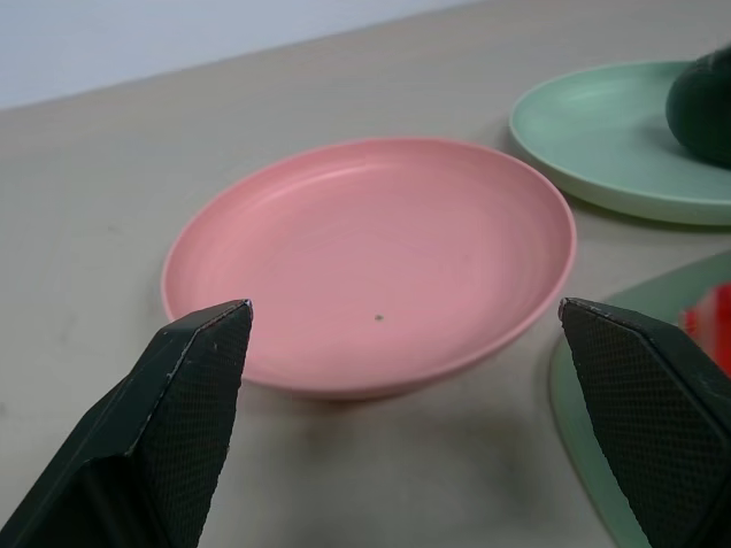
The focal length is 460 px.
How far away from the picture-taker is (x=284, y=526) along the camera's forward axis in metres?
0.14

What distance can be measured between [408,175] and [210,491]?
0.775ft

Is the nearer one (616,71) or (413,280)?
(413,280)

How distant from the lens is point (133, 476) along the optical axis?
0.06 meters

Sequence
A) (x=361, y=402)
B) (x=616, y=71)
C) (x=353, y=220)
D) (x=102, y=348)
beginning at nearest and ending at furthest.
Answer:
(x=361, y=402) < (x=102, y=348) < (x=353, y=220) < (x=616, y=71)

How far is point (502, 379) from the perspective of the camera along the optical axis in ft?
0.56

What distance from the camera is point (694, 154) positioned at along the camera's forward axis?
26.4cm

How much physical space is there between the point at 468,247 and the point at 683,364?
0.16 m

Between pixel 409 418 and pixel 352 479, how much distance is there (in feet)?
0.10

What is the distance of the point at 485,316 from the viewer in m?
0.19

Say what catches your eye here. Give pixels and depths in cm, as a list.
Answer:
- avocado (705, 106): 23.5 cm

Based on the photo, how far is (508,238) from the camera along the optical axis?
22.5cm

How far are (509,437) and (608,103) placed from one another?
0.916 ft

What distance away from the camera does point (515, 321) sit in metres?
0.18

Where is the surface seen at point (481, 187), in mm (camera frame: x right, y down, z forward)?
(66, -50, 260)

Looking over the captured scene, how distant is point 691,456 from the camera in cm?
6.2

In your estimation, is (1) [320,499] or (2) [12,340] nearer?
(1) [320,499]

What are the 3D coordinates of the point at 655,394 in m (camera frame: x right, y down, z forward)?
(0.045, 0.019, 0.069)
